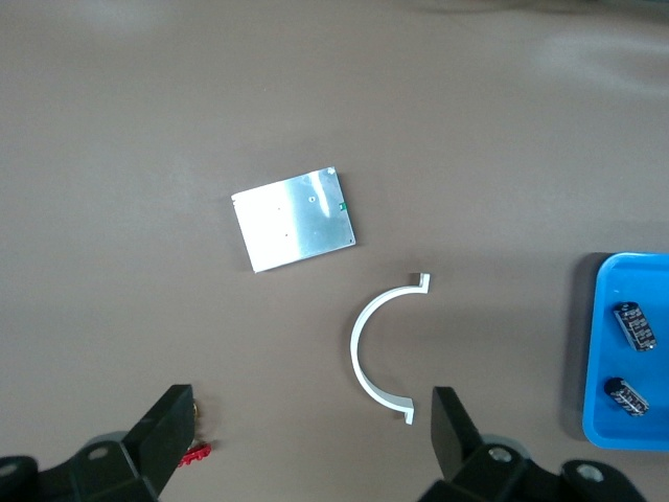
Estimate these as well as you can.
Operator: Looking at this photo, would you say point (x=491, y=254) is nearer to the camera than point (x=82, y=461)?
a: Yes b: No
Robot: b
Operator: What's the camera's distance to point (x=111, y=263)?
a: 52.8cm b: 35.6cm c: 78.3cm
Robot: a
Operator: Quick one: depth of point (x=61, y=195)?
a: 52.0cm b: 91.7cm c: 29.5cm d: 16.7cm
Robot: a
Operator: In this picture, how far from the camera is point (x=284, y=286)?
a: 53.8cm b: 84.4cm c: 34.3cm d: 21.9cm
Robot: a
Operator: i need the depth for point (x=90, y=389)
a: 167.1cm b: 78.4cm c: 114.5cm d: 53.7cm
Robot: d
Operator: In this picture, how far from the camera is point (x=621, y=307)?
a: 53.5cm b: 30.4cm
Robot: a
